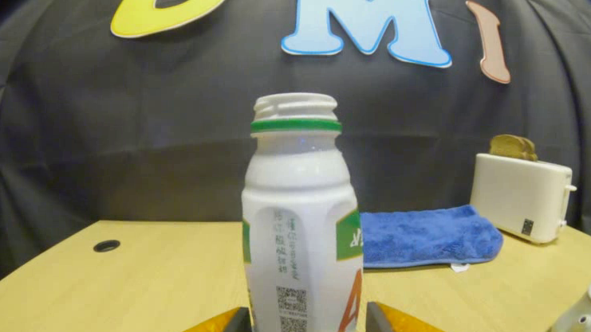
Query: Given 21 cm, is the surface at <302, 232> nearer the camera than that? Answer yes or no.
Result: yes
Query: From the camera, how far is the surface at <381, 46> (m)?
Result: The surface at <381, 46> has a depth from the camera of 0.459 m.
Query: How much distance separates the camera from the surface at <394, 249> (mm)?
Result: Relative to the camera, the surface at <394, 249> sits at a depth of 312 mm.
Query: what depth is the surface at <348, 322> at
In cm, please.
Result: The distance between the lens and the surface at <348, 322> is 10.4 cm.
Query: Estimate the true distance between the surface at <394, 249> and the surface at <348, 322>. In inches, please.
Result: The real-world distance between the surface at <394, 249> and the surface at <348, 322> is approximately 9.3 in.
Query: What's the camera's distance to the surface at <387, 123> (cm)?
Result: The distance from the camera to the surface at <387, 123> is 48.1 cm.
